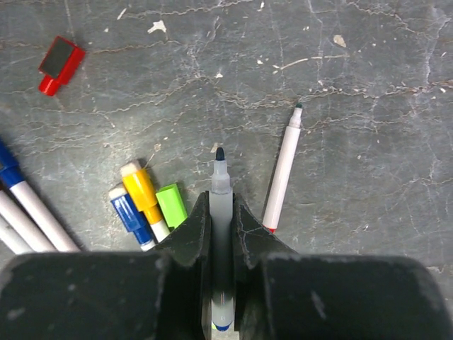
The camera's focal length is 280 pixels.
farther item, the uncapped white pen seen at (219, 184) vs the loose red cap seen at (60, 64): loose red cap
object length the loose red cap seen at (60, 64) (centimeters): 3.5
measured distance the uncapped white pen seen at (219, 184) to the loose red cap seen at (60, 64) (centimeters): 12.3
